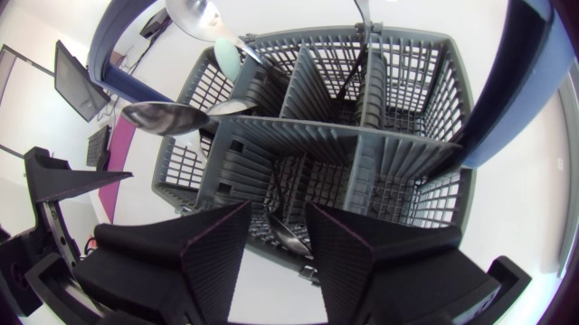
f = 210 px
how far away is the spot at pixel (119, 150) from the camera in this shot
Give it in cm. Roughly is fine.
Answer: About 50 centimeters.
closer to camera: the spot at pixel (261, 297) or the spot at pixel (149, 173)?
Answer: The spot at pixel (261, 297).
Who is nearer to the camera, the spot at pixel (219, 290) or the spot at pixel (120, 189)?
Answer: The spot at pixel (219, 290).
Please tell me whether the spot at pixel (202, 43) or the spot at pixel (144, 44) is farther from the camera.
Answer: The spot at pixel (144, 44).
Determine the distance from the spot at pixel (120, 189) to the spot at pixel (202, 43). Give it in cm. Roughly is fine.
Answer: About 45 centimeters.
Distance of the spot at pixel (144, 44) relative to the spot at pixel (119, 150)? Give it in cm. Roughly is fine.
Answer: About 64 centimeters.
